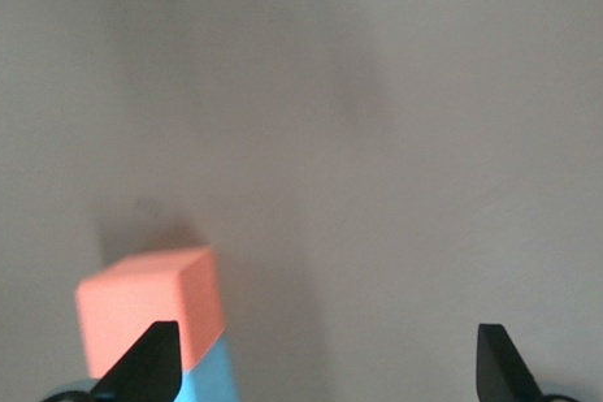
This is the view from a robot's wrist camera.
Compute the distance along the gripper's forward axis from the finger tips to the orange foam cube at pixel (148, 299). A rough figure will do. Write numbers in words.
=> twelve centimetres
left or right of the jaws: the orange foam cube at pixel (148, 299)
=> left
